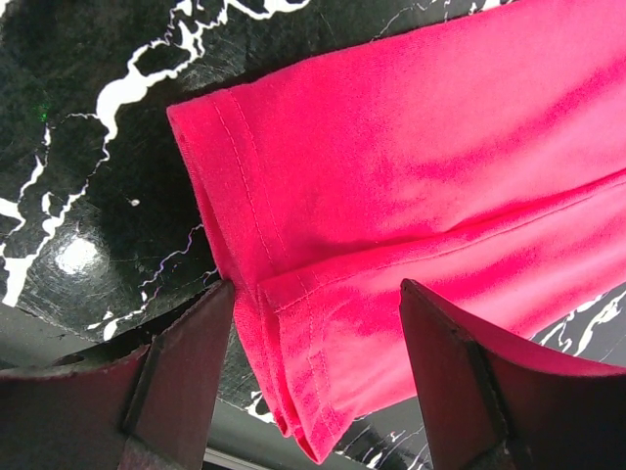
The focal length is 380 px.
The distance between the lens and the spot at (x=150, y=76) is 11.3 cm.
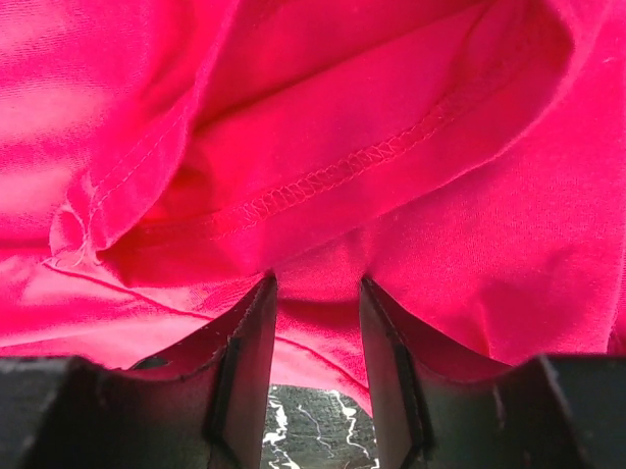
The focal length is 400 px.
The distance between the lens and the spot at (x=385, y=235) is 13.1 cm.
